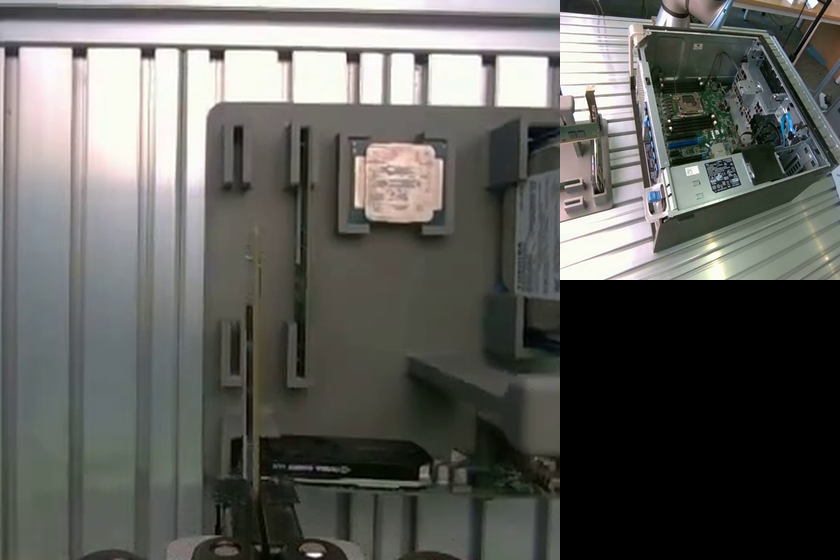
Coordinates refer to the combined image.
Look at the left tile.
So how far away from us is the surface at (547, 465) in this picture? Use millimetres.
Estimated at 332 millimetres.
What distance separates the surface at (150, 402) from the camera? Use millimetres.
373 millimetres.
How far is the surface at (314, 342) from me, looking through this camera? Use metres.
I'd estimate 0.375 metres.
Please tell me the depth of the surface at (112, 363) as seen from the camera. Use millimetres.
Looks like 371 millimetres.
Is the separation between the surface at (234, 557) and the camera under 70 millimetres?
no
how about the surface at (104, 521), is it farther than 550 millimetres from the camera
no
